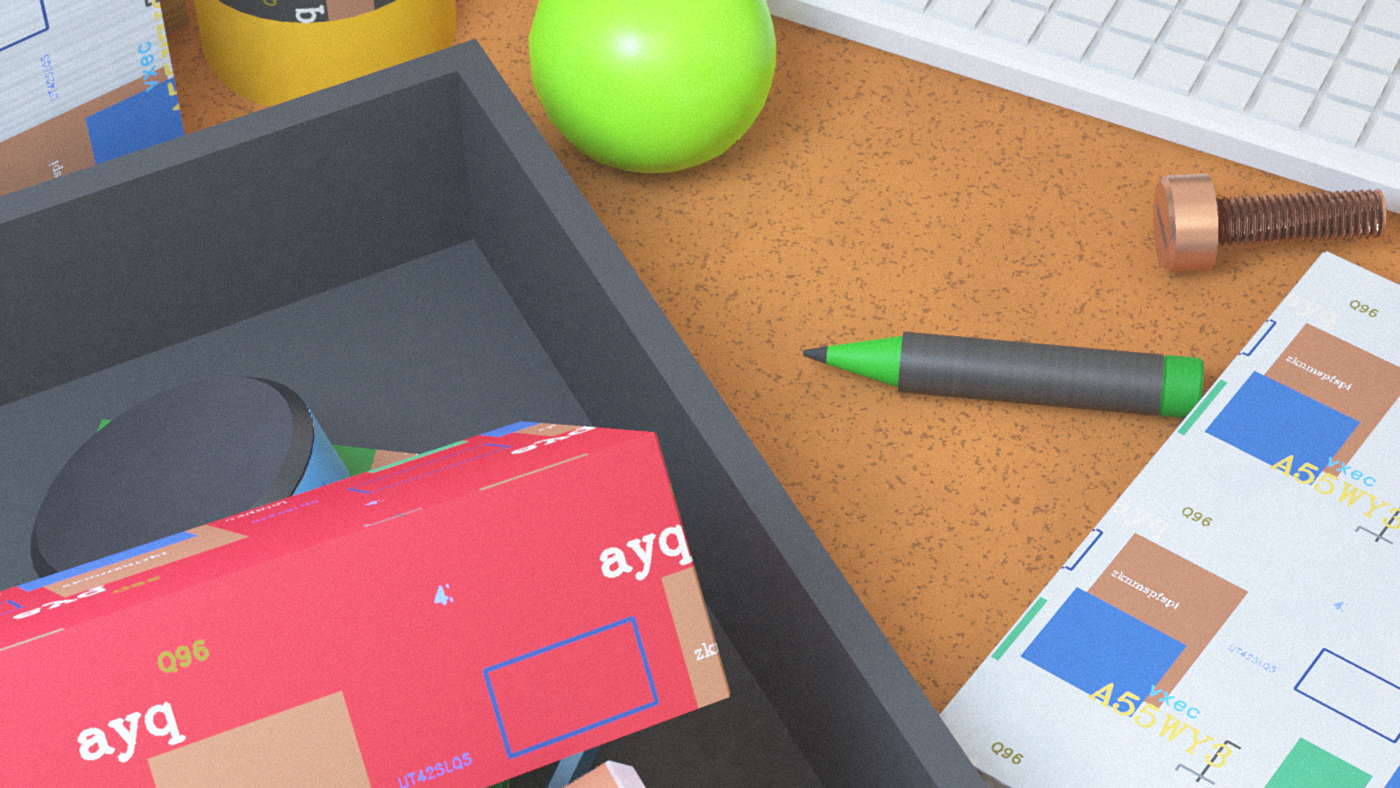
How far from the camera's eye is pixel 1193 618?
829 mm

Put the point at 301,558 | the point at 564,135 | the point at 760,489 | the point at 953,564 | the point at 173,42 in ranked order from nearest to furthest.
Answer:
the point at 301,558, the point at 760,489, the point at 953,564, the point at 564,135, the point at 173,42

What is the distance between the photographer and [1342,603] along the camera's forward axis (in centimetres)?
83.2

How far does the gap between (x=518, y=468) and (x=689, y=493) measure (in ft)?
0.472

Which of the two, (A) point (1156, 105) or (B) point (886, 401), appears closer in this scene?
(B) point (886, 401)

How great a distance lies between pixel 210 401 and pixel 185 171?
0.296ft

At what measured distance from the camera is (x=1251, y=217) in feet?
3.065

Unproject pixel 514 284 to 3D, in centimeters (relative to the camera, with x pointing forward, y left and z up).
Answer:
(92.7, 5.8, 3.4)

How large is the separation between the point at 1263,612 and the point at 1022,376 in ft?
0.363

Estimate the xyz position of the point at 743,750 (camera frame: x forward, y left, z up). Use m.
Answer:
(0.820, -0.012, -0.098)

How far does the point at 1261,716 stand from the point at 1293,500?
0.257 ft

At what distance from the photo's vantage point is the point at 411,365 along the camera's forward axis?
3.012 feet

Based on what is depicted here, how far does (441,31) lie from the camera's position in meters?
1.009

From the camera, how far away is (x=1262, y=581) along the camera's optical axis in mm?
837

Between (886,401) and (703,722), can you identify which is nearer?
(703,722)

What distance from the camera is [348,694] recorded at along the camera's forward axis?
0.665 meters

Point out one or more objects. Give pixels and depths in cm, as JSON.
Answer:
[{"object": "marker", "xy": [1025, 372], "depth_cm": 89.5}]

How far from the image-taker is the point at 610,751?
820 mm
